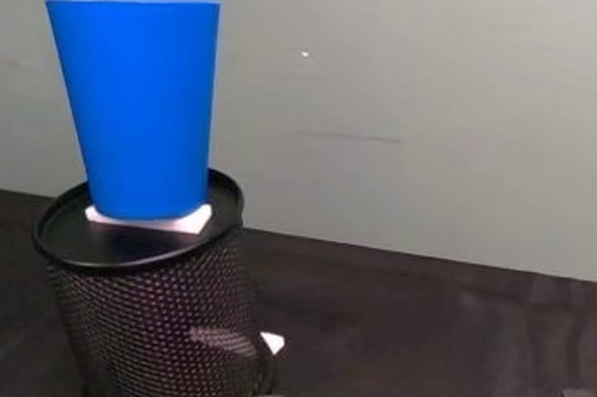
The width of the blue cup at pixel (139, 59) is 0.050 meters.
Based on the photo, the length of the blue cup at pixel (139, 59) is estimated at 0.080 meters.
